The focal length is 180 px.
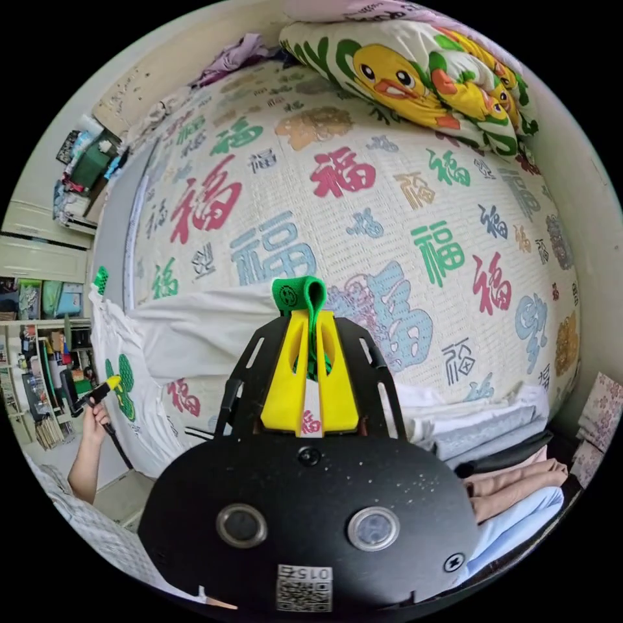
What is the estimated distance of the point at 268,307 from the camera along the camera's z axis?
299 millimetres

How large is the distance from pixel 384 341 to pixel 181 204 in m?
0.572

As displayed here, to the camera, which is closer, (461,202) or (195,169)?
(461,202)

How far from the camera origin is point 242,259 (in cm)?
31.3

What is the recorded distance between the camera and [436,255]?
26.6 centimetres

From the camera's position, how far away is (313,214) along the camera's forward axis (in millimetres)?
294

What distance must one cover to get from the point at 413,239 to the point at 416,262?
41 mm

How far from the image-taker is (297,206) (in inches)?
11.71

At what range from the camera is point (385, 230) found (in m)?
0.277

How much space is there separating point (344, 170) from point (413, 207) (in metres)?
0.149

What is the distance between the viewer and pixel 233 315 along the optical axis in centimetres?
31.3

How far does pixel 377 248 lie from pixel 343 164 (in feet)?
0.635

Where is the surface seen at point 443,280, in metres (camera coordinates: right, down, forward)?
(0.226, -0.063, 0.265)

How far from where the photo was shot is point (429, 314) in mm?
268

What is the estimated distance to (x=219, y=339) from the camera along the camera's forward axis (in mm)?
317

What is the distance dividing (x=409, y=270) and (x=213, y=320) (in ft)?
1.196

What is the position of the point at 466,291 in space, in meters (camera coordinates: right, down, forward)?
(0.276, -0.045, 0.258)

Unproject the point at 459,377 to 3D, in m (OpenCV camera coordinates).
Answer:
(0.268, 0.111, 0.260)

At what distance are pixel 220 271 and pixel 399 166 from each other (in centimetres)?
41.6
